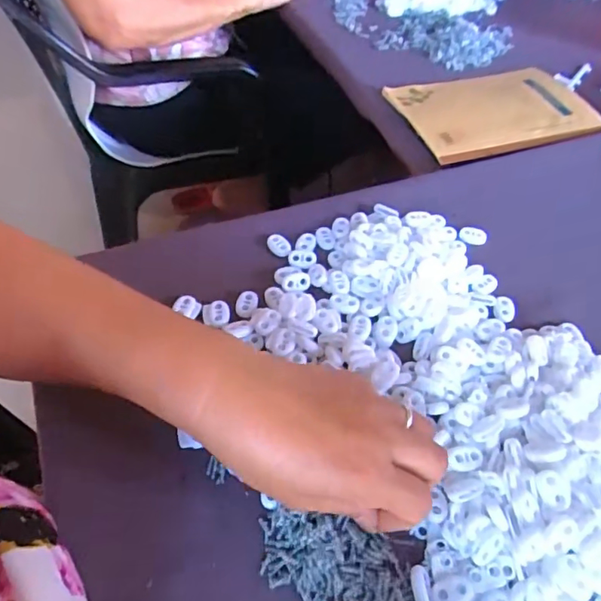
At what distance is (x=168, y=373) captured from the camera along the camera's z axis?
262 mm

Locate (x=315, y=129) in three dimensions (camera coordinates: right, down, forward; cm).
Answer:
(2.3, -26.4, 79.8)

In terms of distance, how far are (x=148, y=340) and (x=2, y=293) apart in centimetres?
7.6

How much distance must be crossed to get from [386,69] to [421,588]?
22.95 inches

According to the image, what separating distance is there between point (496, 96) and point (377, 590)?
0.550m

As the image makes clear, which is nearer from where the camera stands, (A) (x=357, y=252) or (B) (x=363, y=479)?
(B) (x=363, y=479)

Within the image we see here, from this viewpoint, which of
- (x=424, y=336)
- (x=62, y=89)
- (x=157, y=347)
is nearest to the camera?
(x=157, y=347)

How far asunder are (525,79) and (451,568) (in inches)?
22.69

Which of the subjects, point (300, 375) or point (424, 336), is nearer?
point (300, 375)

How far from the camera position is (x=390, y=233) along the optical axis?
41.8 cm

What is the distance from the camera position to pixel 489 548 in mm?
274

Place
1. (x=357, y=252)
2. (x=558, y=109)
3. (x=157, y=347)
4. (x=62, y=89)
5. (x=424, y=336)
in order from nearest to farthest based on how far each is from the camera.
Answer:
(x=157, y=347)
(x=424, y=336)
(x=357, y=252)
(x=558, y=109)
(x=62, y=89)

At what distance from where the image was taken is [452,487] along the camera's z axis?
0.297 metres

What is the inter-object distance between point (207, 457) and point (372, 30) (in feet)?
2.090

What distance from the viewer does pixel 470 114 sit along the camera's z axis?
572 millimetres

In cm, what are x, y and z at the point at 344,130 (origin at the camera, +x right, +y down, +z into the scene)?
(6.8, -26.1, 79.3)

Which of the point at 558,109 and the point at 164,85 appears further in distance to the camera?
the point at 164,85

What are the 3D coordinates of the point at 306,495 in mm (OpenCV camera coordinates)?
(3, 97, 250)

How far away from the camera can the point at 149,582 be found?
0.274 meters

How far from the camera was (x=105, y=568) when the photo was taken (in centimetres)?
27.4

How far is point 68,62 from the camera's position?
0.643m

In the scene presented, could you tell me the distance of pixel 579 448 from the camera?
29.9 cm

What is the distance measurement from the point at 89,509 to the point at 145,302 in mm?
123
